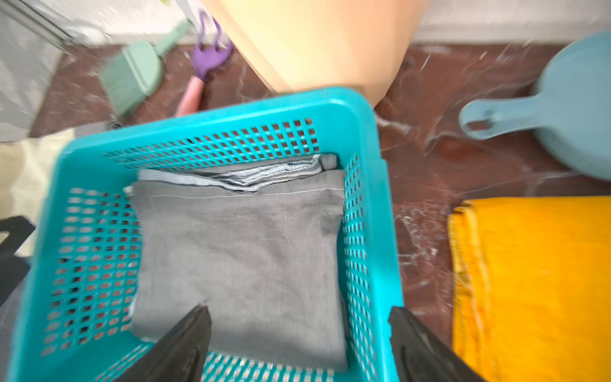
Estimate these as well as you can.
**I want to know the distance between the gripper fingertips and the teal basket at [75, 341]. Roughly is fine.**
about 30 centimeters

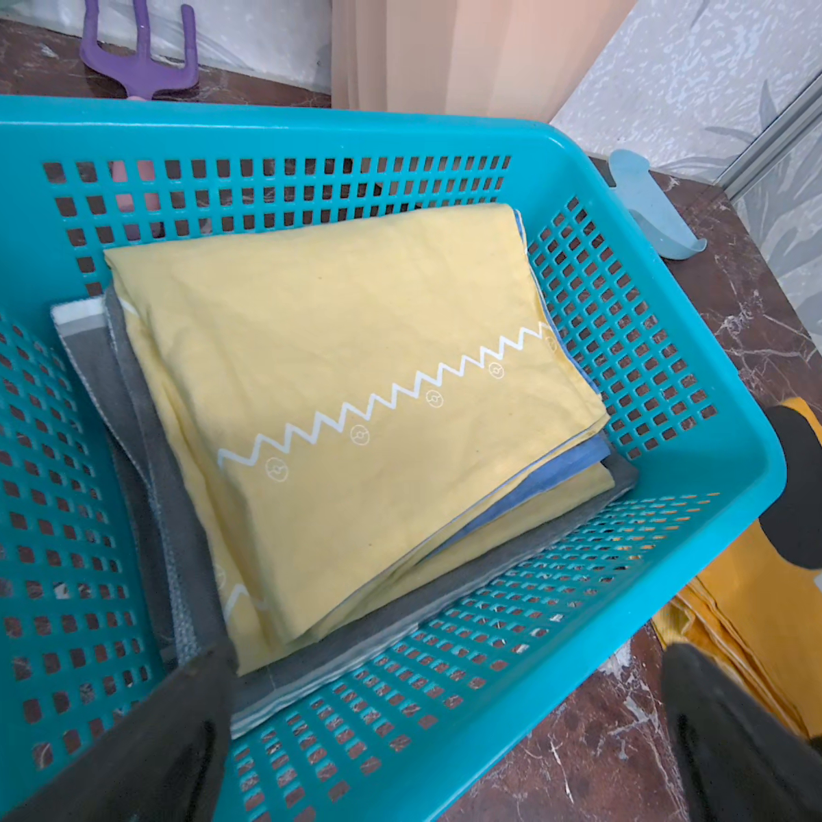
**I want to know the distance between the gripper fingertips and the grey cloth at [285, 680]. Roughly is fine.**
about 13 centimeters

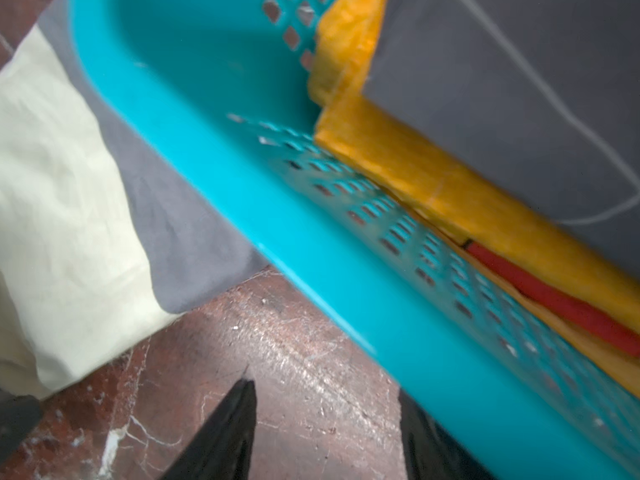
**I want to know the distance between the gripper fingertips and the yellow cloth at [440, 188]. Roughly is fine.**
about 8 centimeters

